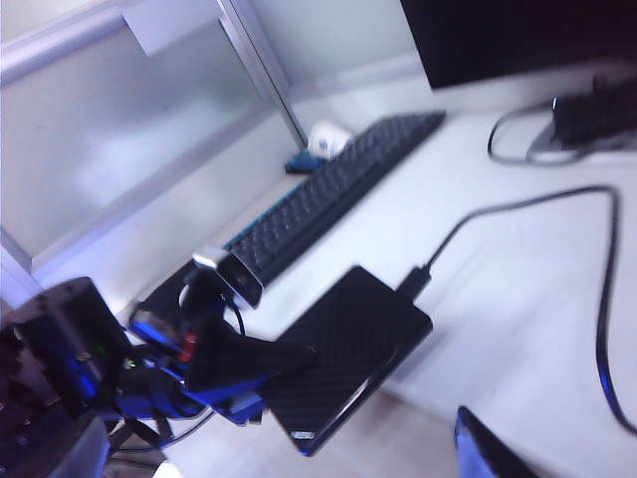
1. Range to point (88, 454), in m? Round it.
The camera is 0.09 m from point (88, 454).
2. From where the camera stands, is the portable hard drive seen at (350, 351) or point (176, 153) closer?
Going with the portable hard drive seen at (350, 351).
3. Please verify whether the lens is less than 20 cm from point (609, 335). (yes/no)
No
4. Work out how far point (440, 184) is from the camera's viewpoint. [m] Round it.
Roughly 0.55 m.
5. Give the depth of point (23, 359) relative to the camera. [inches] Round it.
Roughly 12 in.
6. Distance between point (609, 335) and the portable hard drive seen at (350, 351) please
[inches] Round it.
Somewhere around 7 in.
